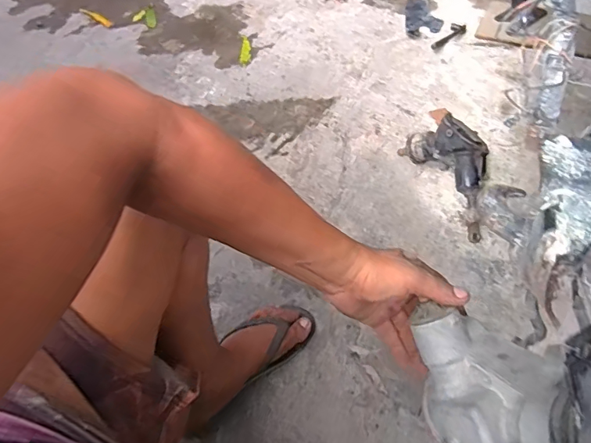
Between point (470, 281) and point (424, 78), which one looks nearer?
point (470, 281)

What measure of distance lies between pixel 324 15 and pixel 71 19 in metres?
0.84

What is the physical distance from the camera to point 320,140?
3.635 feet

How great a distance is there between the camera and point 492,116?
1038 mm

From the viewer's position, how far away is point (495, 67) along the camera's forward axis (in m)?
1.16

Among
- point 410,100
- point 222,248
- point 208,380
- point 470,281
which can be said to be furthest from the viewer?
point 410,100

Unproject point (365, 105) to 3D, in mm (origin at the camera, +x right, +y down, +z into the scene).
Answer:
(176, -291, 1107)

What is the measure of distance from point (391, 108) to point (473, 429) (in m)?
0.84

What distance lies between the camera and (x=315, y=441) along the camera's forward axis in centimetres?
73.3

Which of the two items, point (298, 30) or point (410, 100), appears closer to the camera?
point (410, 100)

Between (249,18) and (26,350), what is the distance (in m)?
1.49

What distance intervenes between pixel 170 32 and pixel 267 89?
477 mm

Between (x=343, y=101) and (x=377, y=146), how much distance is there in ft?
0.76

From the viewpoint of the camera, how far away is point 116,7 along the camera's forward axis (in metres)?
1.58

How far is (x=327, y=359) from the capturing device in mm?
796

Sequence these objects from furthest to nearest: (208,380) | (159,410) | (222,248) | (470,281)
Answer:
(222,248) > (470,281) > (208,380) > (159,410)

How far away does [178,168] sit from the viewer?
32.4 cm

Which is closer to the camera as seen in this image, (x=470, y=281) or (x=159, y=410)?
(x=159, y=410)

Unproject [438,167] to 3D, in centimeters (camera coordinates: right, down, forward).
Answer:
(31.8, -12.1, 97.4)

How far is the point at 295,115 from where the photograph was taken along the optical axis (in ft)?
3.87

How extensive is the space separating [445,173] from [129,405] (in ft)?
2.40

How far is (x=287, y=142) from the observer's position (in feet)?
3.67

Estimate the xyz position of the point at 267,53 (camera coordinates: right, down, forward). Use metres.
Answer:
(-0.080, -0.509, 1.353)
